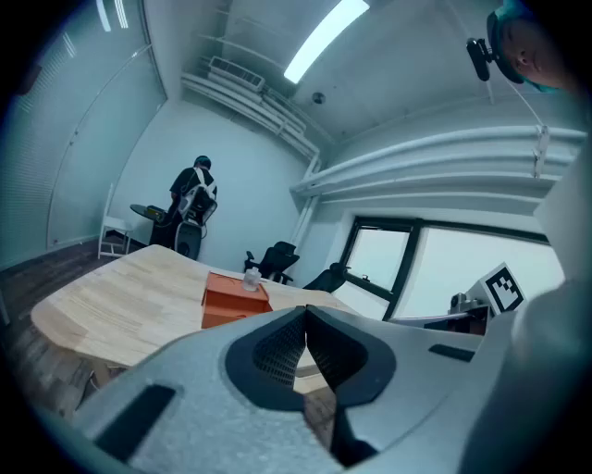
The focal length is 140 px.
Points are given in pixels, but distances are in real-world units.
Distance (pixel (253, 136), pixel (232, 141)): 40.1 centimetres
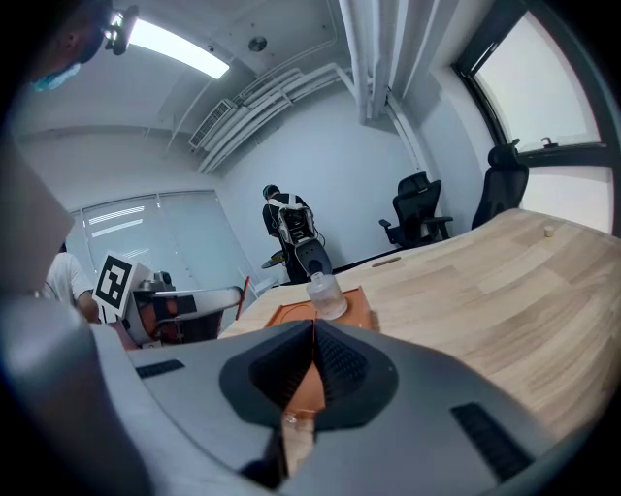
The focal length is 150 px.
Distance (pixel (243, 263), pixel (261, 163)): 177.3 centimetres
